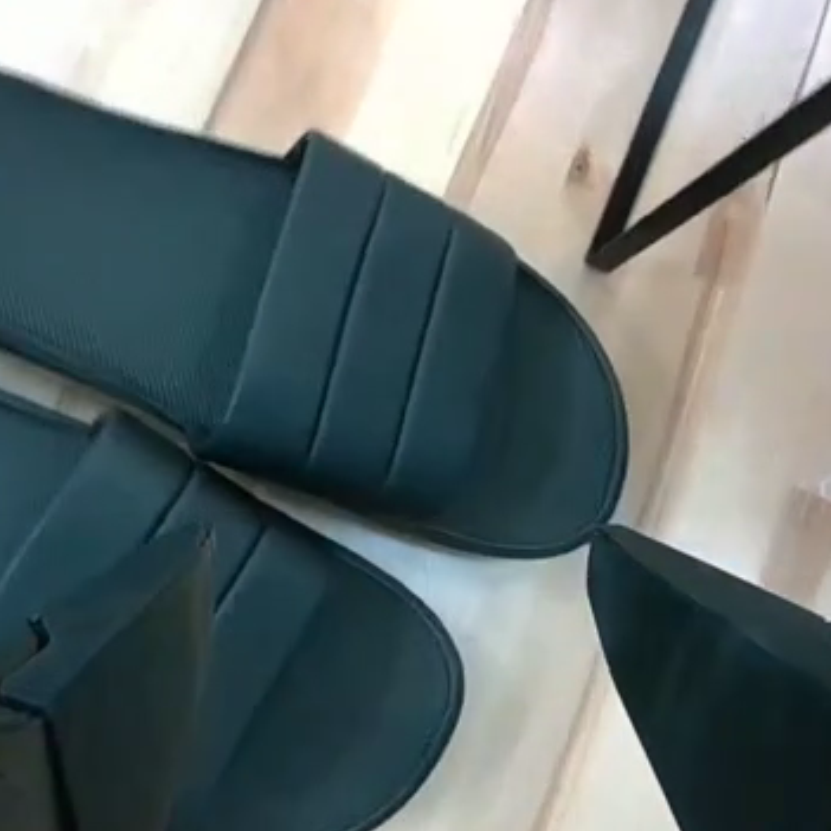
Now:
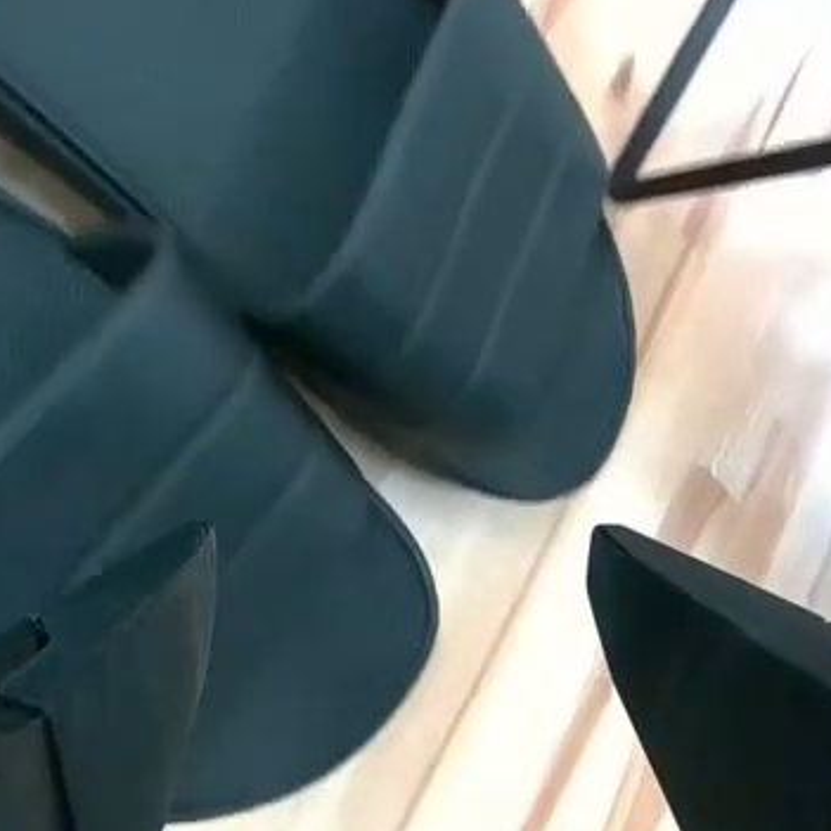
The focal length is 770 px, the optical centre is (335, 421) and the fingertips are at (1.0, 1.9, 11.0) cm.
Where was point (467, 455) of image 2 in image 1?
[451, 524]
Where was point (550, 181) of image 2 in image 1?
[442, 285]
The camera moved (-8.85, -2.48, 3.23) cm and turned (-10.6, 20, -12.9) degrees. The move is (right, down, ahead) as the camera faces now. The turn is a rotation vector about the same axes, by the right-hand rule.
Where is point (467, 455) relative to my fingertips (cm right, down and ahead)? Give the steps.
Same point in image 1: (451, 524)
Lens distortion: small
With the camera's turn undone = (451, 524) rotated by (10.6, -20, 12.9) degrees = (171, 374)
Parallax in x = 171 - 467 = -296 px
Pixels from centre = 171 - 335 = -164 px
Depth = (focal length * move right - pixels from centre * move ahead) / parallax = (770 * (-8.85) - (-164) * 3.23) / (-296) = (-6814.5 - (-529.72)) / (-296) = -6284.78 / (-296) = 21.2 cm
Right of the camera = (x - centre x) * depth / focal length = (467 - 335) * 21.2 / 770 = 3.6 cm
Down from the camera = (y - centre y) * depth / focal length = (455 - 421) * 21.2 / 770 = 0.9 cm
From the fingertips = (right, down, depth) - fingertips = (3.6, 0.9, 21.2) - (1.0, 1.9, 11.0) = (2.6, -1.0, 10.2) cm
Between the fingers? no
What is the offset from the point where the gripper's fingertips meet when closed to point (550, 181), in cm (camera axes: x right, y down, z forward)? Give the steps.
Same point in image 1: (442, 285)
Lens distortion: small
With the camera's turn undone = (442, 285) rotated by (10.6, -20, 12.9) degrees = (217, 128)
Parallax in x = 217 - 550 = -333 px
Pixels from centre = 217 - 335 = -118 px
Depth = (focal length * move right - pixels from centre * move ahead) / parallax = (770 * (-8.85) - (-118) * 3.23) / (-333) = (-6814.5 - (-381.14)) / (-333) = -6433.36 / (-333) = 19.3 cm
Right of the camera = (x - centre x) * depth / focal length = (550 - 335) * 19.3 / 770 = 5.4 cm
Down from the camera = (y - centre y) * depth / focal length = (181 - 421) * 19.3 / 770 = -6.0 cm
From the fingertips = (right, down, depth) - fingertips = (5.4, -6.0, 19.3) - (1.0, 1.9, 11.0) = (4.4, -7.9, 8.3) cm
Between the fingers? no
